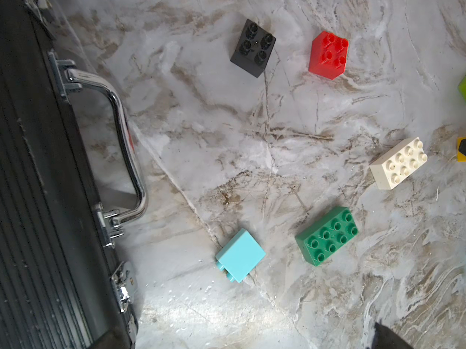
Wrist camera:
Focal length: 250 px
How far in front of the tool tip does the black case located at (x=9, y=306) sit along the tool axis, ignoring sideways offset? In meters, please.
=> around 0.04 meters
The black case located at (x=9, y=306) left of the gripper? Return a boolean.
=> true
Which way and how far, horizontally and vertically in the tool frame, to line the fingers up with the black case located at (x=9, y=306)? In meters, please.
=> left: 0.14 meters and down: 0.03 meters
